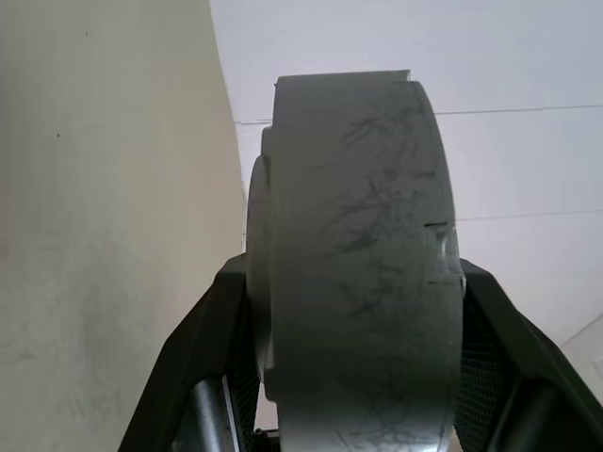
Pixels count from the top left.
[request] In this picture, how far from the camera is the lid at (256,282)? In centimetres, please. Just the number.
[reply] 7.1
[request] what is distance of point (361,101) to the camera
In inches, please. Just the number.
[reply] 3.0
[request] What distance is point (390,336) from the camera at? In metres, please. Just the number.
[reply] 0.061
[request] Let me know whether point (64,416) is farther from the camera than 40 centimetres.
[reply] no
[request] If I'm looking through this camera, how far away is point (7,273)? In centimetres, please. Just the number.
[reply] 14.9
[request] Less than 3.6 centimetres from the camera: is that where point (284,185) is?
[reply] no
